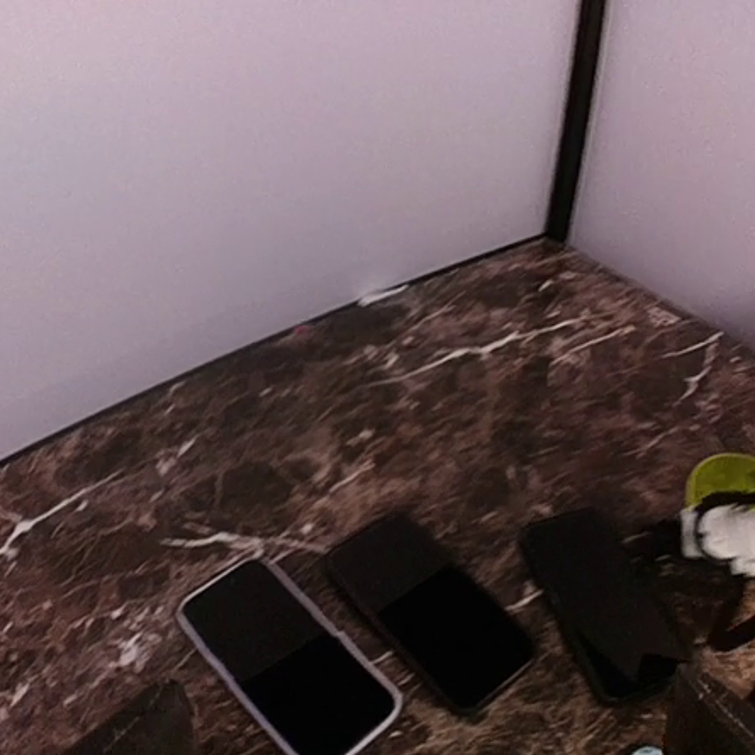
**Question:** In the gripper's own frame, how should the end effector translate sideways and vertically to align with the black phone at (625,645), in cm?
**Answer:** right: 13.4 and down: 19.7

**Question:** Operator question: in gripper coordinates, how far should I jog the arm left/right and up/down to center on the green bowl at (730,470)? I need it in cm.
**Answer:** right: 25.1 and down: 13.2

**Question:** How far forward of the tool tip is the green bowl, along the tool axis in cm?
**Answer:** 31.1

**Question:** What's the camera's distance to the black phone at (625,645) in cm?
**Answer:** 34.9

